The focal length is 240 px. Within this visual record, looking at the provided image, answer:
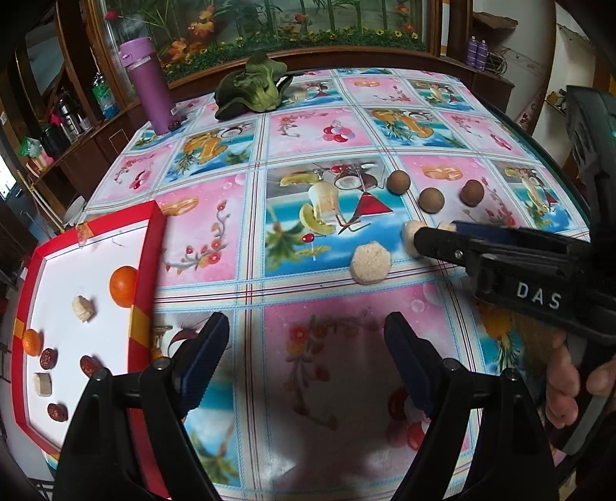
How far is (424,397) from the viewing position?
6.2 cm

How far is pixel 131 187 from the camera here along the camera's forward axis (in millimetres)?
265

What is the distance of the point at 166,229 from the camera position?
0.669 ft

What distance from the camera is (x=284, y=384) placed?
12.3cm

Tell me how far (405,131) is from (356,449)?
33.1 cm

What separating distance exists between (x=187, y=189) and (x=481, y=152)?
37.5 cm

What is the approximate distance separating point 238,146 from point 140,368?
0.264 metres

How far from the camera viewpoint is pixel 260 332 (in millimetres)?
143

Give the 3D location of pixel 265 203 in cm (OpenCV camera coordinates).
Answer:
(-3.6, -4.5, 20.6)

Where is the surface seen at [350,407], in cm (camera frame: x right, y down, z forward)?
(2.5, 8.6, 11.2)

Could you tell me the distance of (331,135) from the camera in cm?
26.1

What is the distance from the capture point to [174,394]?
61 millimetres

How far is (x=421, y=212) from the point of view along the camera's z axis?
183mm

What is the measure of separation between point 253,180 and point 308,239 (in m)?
0.094

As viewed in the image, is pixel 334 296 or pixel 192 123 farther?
pixel 192 123

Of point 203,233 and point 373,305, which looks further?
point 203,233

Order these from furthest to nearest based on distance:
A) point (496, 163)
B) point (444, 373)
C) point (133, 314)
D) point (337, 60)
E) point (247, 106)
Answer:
point (337, 60) → point (247, 106) → point (496, 163) → point (133, 314) → point (444, 373)
